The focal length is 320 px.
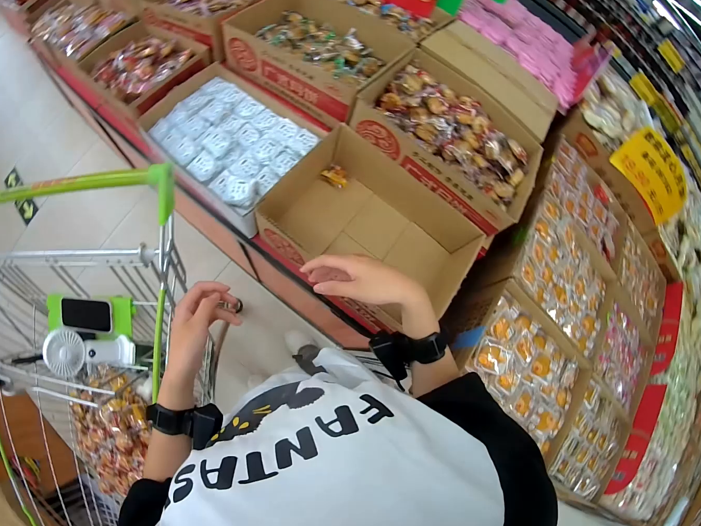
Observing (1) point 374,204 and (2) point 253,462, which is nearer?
(2) point 253,462

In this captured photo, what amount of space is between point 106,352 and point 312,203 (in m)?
0.556

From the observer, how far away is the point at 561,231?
68.6 centimetres

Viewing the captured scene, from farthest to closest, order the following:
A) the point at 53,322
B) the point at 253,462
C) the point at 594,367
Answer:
the point at 594,367 → the point at 53,322 → the point at 253,462

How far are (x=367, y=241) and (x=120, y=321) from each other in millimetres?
585

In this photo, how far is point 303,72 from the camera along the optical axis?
573mm

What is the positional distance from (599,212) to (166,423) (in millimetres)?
1177

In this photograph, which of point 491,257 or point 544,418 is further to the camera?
point 491,257

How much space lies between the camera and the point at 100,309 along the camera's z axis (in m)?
0.514

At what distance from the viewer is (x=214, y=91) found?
2.203ft

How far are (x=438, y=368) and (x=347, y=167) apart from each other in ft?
1.715

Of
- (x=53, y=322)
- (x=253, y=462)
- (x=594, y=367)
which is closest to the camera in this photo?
(x=253, y=462)

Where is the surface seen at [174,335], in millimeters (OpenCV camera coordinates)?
(-210, 88, 335)

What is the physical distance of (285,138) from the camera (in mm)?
671

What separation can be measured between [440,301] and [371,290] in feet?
0.984

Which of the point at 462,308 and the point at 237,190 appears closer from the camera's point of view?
the point at 237,190

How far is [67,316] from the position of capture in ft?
1.644

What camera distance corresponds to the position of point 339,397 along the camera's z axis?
0.270 meters

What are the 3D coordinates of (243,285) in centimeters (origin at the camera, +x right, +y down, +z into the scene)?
(-45.3, 9.7, 130.8)

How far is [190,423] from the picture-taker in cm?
32.1

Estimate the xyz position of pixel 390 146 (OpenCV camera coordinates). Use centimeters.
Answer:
(8.2, -23.1, 60.5)

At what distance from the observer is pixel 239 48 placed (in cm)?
59.7

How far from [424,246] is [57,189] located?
2.546ft
